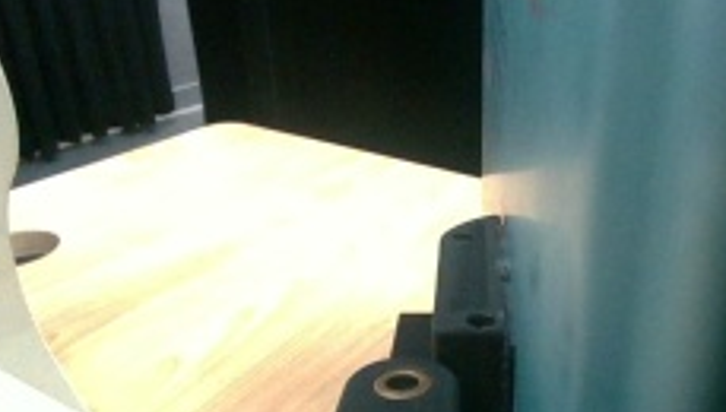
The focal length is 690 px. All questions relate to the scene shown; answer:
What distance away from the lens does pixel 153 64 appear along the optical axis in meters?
2.437

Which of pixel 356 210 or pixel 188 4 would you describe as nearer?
pixel 356 210

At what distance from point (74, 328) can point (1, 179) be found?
121 millimetres

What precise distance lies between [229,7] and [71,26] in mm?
899

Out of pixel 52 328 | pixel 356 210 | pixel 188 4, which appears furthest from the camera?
pixel 188 4

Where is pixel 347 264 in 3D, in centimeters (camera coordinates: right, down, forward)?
(-0.8, 3.5, 40.5)

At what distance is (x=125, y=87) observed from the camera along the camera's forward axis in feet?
7.824

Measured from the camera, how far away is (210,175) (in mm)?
538

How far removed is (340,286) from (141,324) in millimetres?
101

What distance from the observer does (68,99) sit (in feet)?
7.254

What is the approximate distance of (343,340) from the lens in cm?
33.7

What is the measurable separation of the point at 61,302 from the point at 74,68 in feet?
6.565

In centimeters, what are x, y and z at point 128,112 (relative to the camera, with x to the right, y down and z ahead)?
(-75.4, -30.1, 243.1)

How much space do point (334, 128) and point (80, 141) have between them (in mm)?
1165

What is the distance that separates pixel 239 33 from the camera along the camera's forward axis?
147.9 centimetres

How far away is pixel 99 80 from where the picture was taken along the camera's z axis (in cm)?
228.4

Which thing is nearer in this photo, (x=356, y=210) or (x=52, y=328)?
(x=52, y=328)

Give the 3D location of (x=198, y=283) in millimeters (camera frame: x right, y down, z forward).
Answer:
(-88, 43, 392)

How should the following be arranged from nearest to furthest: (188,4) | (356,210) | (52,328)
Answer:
(52,328) → (356,210) → (188,4)

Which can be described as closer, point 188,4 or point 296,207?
point 296,207

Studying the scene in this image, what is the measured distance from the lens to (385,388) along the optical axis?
0.080 metres

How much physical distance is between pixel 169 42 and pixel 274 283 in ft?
7.458

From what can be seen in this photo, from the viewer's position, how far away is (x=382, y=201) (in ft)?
1.596
